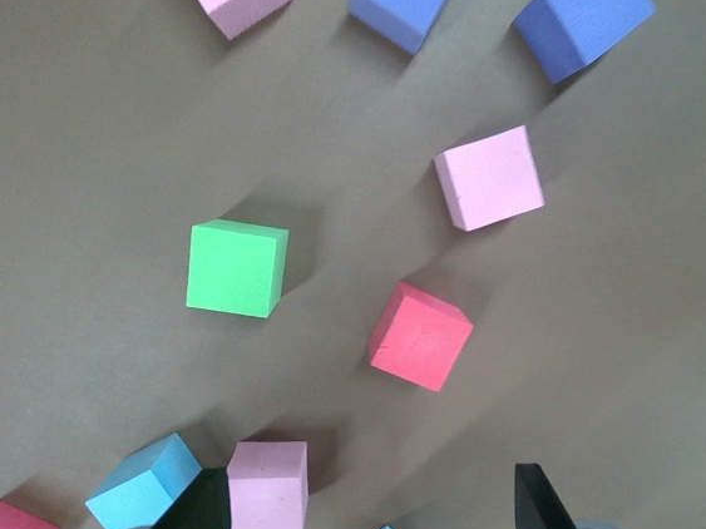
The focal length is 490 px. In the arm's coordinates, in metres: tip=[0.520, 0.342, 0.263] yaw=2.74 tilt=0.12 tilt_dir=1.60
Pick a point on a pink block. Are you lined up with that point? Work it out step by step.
Pink block: at (489, 176)
Spot straight below the gripper: (372, 296)
Gap right in the image ~ 0.087 m
Gap up in the image ~ 0.101 m
Image right, in the arm's axes = (cos(yaw), sin(yaw)) = (cos(2.74), sin(2.74)) = (-0.920, 0.391)
Image up, in the arm's axes = (-sin(yaw), cos(yaw)) = (-0.391, -0.920)
Move = gap right * image right + gap up * image up = 0.087 * (-0.920, 0.391) + 0.101 * (-0.391, -0.920) = (-0.120, -0.059) m
Target = tip + move = (0.520, 0.342) + (-0.120, -0.059) = (0.400, 0.283) m
Length of the move = sqrt((-0.120)**2 + (-0.059)**2) = 0.134 m
Lined up (within 0.02 m)? 0.134 >= 0.02, so no
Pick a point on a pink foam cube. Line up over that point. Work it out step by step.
Pink foam cube: at (268, 487)
Spot straight below the gripper: (372, 296)
Gap right in the image ~ -0.088 m
Gap up in the image ~ -0.144 m
Image right, in the arm's axes = (cos(yaw), sin(yaw)) = (cos(2.74), sin(2.74)) = (-0.920, 0.391)
Image up, in the arm's axes = (-sin(yaw), cos(yaw)) = (-0.391, -0.920)
Move = gap right * image right + gap up * image up = -0.088 * (-0.920, 0.391) + (-0.144) * (-0.391, -0.920) = (0.137, 0.098) m
Target = tip + move = (0.520, 0.342) + (0.137, 0.098) = (0.657, 0.440) m
Length of the move = sqrt(0.137**2 + 0.098**2) = 0.168 m
Already lined up (within 0.02 m)? 0.168 >= 0.02, so no
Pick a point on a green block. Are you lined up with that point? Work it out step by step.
Green block: at (235, 257)
Spot straight below the gripper: (372, 296)
Gap right in the image ~ -0.098 m
Gap up in the image ~ 0.045 m
Image right, in the arm's axes = (cos(yaw), sin(yaw)) = (cos(2.74), sin(2.74)) = (-0.920, 0.391)
Image up, in the arm's axes = (-sin(yaw), cos(yaw)) = (-0.391, -0.920)
Move = gap right * image right + gap up * image up = -0.098 * (-0.920, 0.391) + 0.045 * (-0.391, -0.920) = (0.073, -0.080) m
Target = tip + move = (0.520, 0.342) + (0.073, -0.080) = (0.593, 0.262) m
Length of the move = sqrt(0.073**2 + (-0.080)**2) = 0.108 m
Lined up (within 0.02 m)? 0.108 >= 0.02, so no
